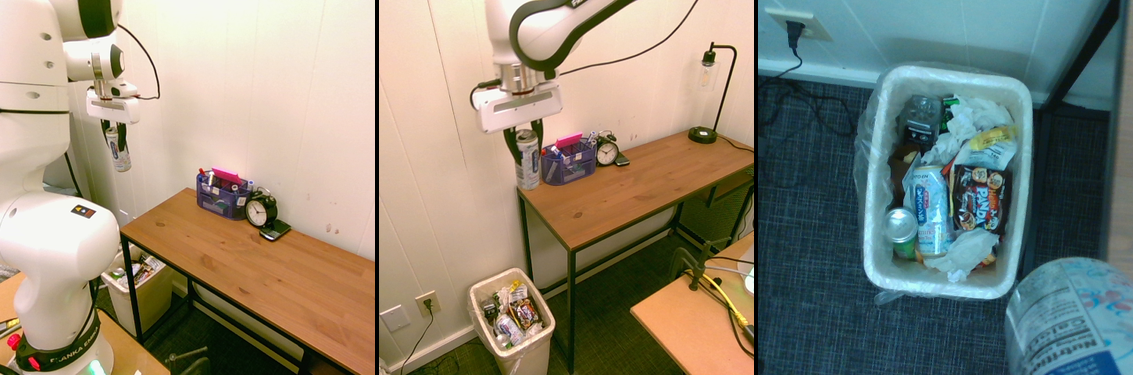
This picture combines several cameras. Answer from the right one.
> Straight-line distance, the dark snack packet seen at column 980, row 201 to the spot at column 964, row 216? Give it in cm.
3.4 cm
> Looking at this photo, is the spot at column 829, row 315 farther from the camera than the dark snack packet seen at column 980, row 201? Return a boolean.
true
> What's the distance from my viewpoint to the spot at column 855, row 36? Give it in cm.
85.4 cm
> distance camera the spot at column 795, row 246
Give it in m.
1.191 m
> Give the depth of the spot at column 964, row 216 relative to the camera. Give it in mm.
800 mm
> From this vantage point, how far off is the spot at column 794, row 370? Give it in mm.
1180 mm
